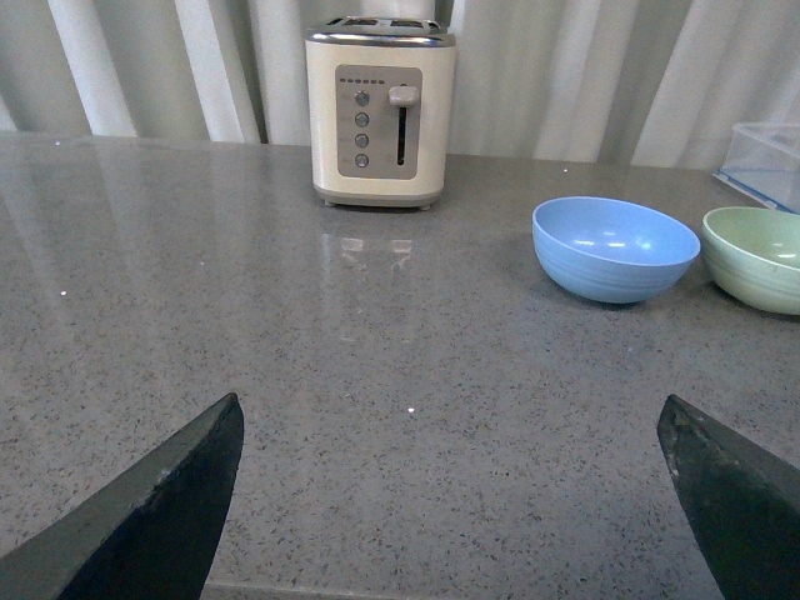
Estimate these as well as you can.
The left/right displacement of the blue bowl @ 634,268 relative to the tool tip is 6.4 inches to the right.
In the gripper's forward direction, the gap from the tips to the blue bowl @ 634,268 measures 9.7 inches.
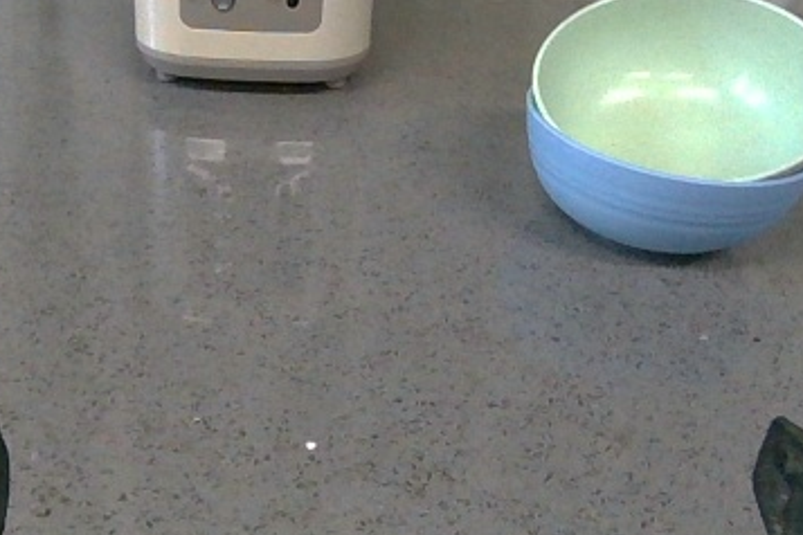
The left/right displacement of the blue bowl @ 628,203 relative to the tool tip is 5.3 inches to the right.
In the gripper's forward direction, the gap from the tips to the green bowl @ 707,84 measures 13.9 inches.
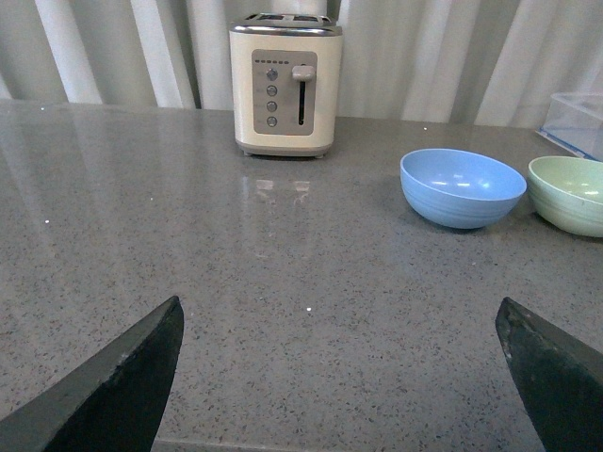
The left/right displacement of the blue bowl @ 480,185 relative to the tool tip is 8.2 inches to the right.
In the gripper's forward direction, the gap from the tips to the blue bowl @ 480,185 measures 13.4 inches.
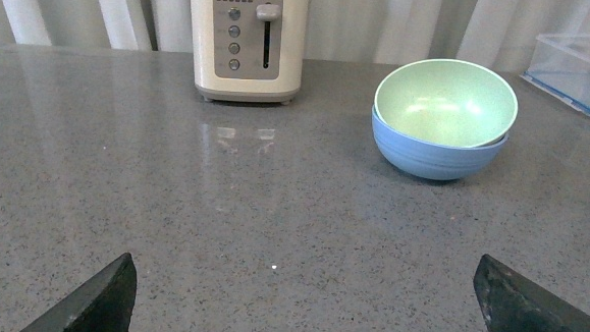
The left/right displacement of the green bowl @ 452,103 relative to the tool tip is 7.9 inches to the right.
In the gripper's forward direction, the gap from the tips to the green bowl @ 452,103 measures 13.9 inches.
